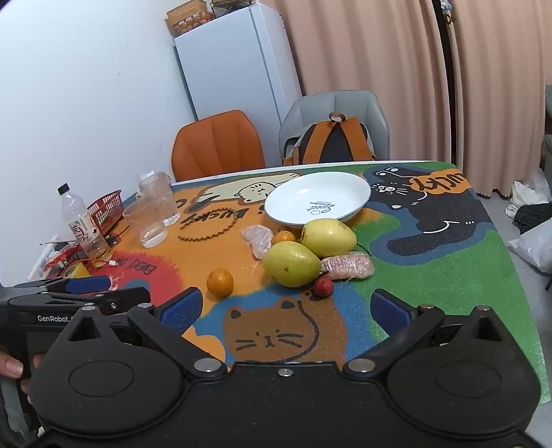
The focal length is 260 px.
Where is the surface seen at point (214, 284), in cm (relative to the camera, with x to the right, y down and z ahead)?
(-9.0, 8.7, 36.6)

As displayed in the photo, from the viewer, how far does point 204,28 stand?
1.061m

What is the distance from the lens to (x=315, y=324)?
0.300 metres

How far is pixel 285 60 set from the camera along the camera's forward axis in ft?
4.172

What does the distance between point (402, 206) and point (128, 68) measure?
126.9cm

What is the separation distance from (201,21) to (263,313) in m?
1.466

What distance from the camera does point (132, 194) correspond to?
102.8 centimetres

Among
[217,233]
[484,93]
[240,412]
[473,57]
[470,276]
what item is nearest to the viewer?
[240,412]

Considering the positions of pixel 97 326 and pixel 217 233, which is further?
pixel 217 233

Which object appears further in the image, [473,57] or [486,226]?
[473,57]

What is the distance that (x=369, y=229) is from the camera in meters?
0.426

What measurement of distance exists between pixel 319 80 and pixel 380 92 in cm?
40.2

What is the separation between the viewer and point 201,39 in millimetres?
1101

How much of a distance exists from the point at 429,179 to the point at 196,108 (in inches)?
50.59

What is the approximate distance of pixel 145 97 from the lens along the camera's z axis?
106.2 cm

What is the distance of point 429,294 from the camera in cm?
28.3

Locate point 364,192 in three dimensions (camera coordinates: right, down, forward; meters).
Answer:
(0.166, -0.060, 0.469)

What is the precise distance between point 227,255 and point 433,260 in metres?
0.343

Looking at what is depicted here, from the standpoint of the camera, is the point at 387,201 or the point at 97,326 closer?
the point at 97,326

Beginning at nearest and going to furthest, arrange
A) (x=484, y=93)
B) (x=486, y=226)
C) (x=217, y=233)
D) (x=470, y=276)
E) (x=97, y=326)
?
(x=97, y=326) → (x=470, y=276) → (x=486, y=226) → (x=217, y=233) → (x=484, y=93)

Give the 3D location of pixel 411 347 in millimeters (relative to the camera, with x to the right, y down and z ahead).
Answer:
(38, 36, 61)

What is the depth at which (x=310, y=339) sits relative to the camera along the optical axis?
0.933 ft

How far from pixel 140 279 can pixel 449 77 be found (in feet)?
6.072
